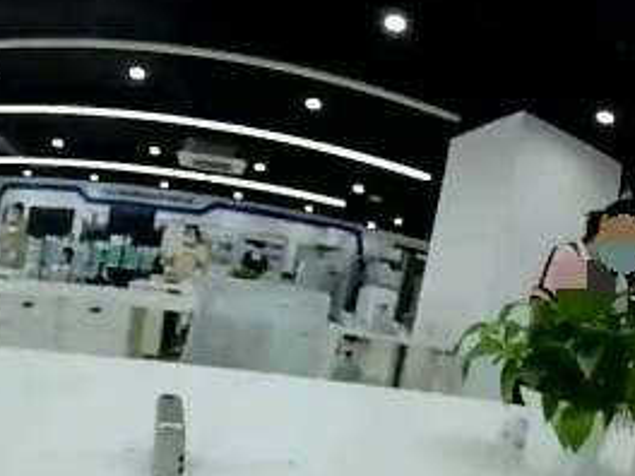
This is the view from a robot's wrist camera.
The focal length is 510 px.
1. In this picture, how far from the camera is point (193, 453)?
22 in
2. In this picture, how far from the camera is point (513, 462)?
29 in
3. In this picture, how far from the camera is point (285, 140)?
205 in
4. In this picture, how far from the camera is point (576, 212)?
125 in
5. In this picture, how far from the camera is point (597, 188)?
128 in
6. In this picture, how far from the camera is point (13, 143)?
217 in
